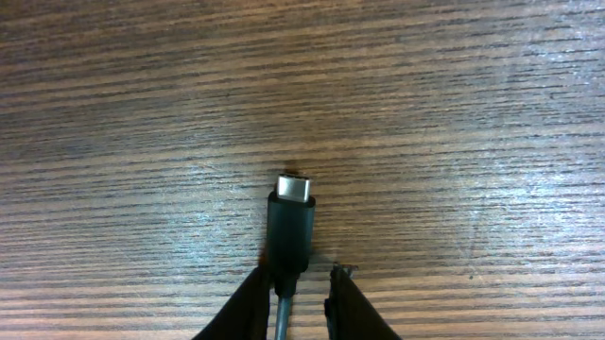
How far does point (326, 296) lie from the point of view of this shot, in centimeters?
10.1
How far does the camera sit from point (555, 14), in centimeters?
6.2
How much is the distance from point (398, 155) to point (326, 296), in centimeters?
5.3
